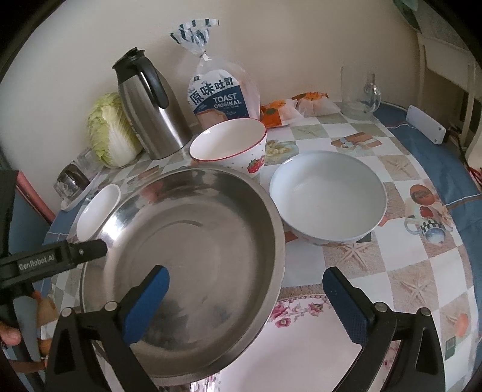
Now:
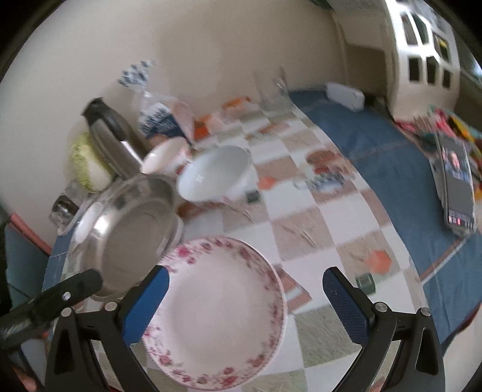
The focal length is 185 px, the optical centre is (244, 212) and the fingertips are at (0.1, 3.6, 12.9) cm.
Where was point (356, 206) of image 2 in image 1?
[456, 263]
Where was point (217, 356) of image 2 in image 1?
out of view
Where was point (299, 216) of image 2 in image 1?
[415, 271]
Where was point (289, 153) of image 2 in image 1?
[392, 180]
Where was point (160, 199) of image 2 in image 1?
[225, 206]
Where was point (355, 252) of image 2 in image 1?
[451, 315]
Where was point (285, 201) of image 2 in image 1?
[398, 247]
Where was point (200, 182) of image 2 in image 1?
[297, 195]
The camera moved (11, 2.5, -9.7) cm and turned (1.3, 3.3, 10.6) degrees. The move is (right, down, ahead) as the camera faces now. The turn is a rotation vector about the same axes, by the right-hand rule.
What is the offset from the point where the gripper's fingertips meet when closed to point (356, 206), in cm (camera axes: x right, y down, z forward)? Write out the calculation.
In image 1: (456, 263)
Lens distortion: too large to triangulate
Depth by eye ≈ 21.0 cm
Right of the camera ≈ 14.7 cm
Down from the camera ≈ -0.8 cm
From the fingertips = (right, down, depth) − fingertips = (14.7, -0.8, 21.0) − (0.1, 3.6, 12.9) = (14.6, -4.4, 8.1) cm
Would closing now pinch that exact spot? no
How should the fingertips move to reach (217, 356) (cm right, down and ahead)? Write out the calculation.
In image 1: out of view, so can't triangulate
Depth by eye ≈ 15.2 cm
Right of the camera ≈ -2.8 cm
Down from the camera ≈ 15.3 cm
From the fingertips = (right, down, depth) − fingertips = (-2.8, 15.3, 15.2) − (0.1, 3.6, 12.9) = (-2.9, 11.7, 2.3) cm
Would closing now pinch that exact spot? no
